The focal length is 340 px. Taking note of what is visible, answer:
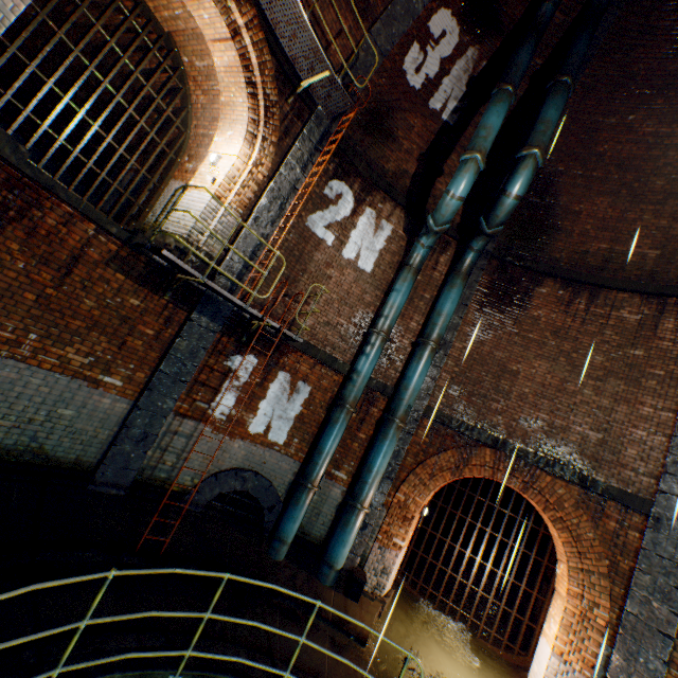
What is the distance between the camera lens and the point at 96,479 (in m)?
6.26

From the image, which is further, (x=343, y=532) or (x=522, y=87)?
(x=522, y=87)

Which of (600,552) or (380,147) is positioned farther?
(380,147)

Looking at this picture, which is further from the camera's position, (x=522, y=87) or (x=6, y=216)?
(x=522, y=87)

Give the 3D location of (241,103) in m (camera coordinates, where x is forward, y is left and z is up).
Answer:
(7.05, 2.04, 4.90)

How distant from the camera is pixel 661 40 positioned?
844 cm

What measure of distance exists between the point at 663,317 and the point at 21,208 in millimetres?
12572

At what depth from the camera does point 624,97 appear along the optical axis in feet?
29.7

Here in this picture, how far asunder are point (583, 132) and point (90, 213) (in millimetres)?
12140

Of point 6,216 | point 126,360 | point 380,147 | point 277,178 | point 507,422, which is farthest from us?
point 380,147

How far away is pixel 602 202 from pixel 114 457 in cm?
1333

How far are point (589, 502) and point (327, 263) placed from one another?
8.04 m

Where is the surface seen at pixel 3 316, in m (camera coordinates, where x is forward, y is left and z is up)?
(4.90, 4.84, 0.33)

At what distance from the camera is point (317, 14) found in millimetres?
7488

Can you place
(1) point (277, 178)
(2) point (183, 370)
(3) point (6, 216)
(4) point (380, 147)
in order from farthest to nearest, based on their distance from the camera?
(4) point (380, 147) > (1) point (277, 178) > (2) point (183, 370) > (3) point (6, 216)

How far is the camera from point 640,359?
791 centimetres

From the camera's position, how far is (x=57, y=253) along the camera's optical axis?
17.0ft

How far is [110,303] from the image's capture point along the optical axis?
5.97 meters

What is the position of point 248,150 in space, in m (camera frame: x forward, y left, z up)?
(7.20, 1.92, 4.00)

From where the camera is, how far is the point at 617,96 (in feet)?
29.8

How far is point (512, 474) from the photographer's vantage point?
8102 mm

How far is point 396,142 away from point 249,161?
14.8 feet

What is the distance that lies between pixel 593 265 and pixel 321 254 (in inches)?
289
